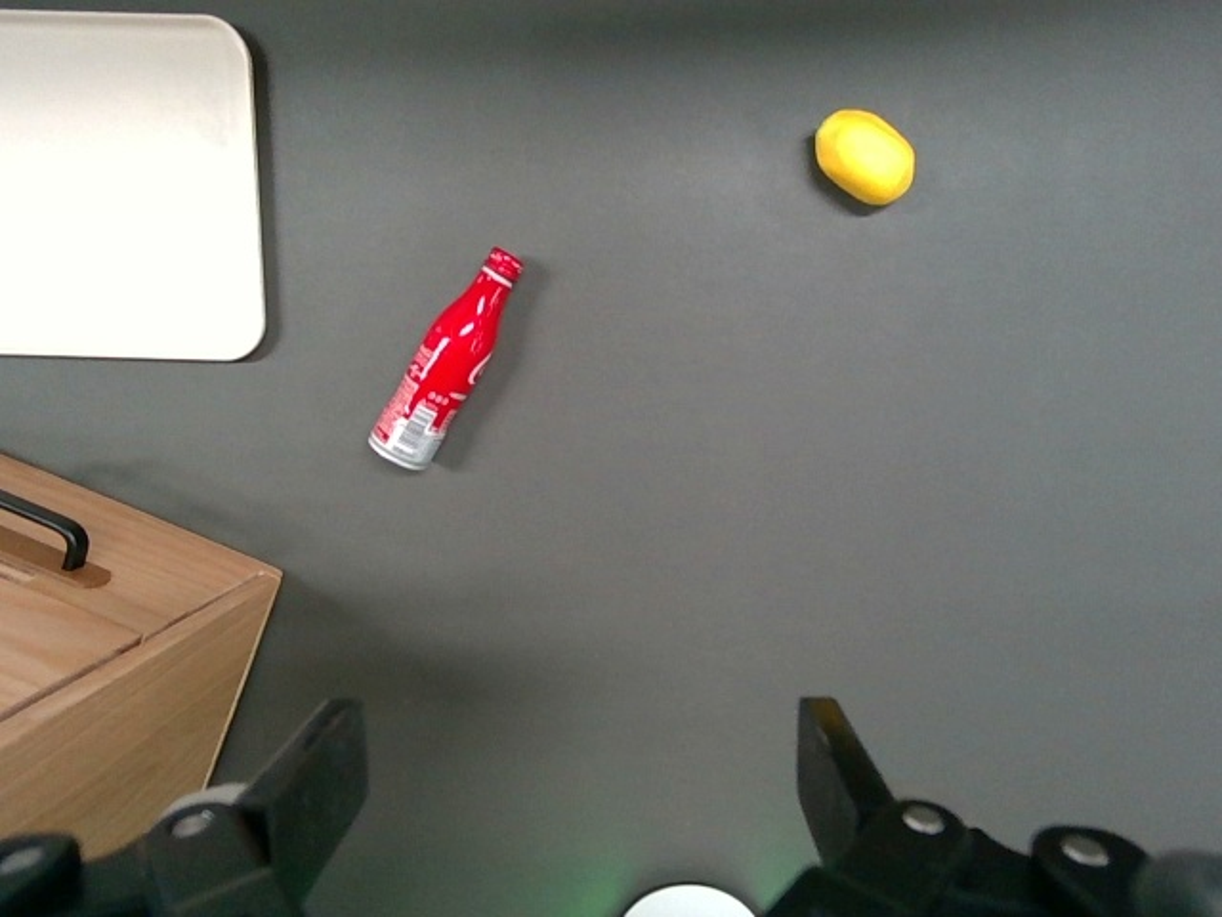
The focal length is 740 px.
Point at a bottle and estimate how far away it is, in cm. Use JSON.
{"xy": [455, 348], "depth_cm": 57.0}
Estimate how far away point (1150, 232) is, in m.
0.59
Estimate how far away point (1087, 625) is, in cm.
65.1
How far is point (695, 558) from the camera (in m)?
0.65
